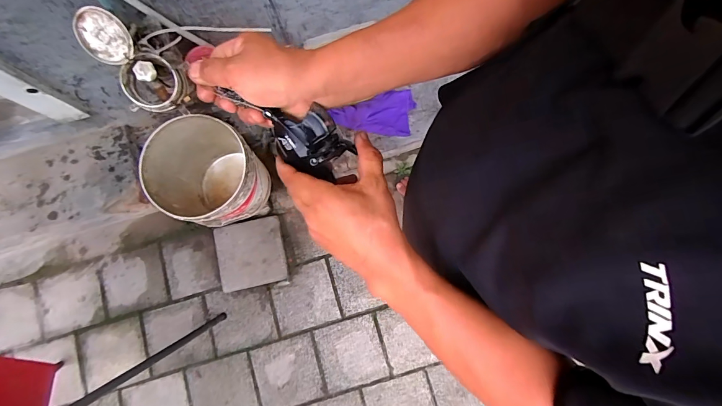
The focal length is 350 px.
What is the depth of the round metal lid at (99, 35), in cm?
75.2
